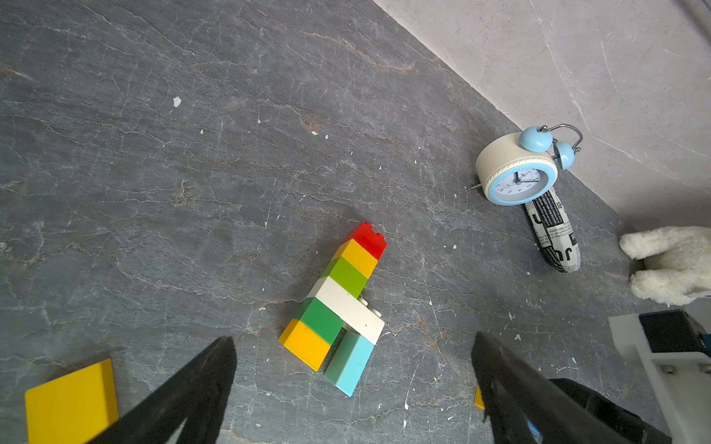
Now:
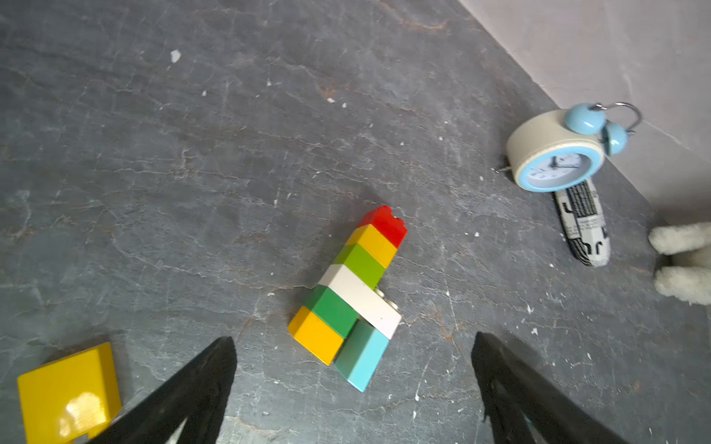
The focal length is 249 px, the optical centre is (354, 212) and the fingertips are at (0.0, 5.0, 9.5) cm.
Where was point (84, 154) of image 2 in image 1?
[94, 187]
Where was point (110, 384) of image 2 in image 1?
[110, 399]
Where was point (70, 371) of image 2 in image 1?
[73, 386]
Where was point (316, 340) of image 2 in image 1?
[304, 347]
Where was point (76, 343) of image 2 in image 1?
[79, 361]
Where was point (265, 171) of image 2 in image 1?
[256, 197]
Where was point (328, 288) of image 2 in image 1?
[315, 298]
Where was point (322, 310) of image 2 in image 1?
[310, 319]
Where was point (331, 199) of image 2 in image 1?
[317, 220]
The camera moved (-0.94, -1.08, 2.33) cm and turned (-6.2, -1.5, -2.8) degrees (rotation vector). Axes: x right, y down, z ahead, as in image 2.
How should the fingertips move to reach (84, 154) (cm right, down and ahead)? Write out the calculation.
In image 1: (94, 187)
Lens distortion: small
Without the rotation = (94, 187) rotated by (6.2, 1.5, 2.8) degrees = (105, 148)
Disparity in x = 105 − 84 = 21 px
Pixels from centre = 105 − 354 = -249 px
Depth = (focal length × move right − pixels from centre × move ahead) ÷ disparity = (249 × (-0.94) − (-249) × 2.33) ÷ 21 = (-234.06 − (-580.17)) ÷ 21 = 346.11 ÷ 21 = 16.5 cm
Right of the camera ≈ -18.0 cm
Down from the camera ≈ -3.6 cm
Offset = (right, down, depth) − fingertips = (-18.0, -3.6, 16.5) − (0.0, 5.0, 9.5) = (-18.0, -8.6, 7.0) cm
Between the fingers? no
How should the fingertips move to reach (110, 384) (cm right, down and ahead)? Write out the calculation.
In image 1: (110, 399)
Lens distortion: small
Without the rotation = (110, 399) rotated by (6.2, 1.5, 2.8) degrees = (131, 346)
Disparity in y = 346 − 384 = -38 px
Pixels from centre = 346 − 212 = 134 px
Depth = (focal length × move down − pixels from centre × move ahead) ÷ disparity = (249 × (-1.08) − 134 × 2.33) ÷ (-38) = (-268.92 − 312.22) ÷ (-38) = -581.14 ÷ (-38) = 15.3 cm
Right of the camera ≈ -15.1 cm
Down from the camera ≈ 9.9 cm
Offset = (right, down, depth) − fingertips = (-15.1, 9.9, 15.3) − (0.0, 5.0, 9.5) = (-15.1, 4.9, 5.8) cm
Between the fingers? no
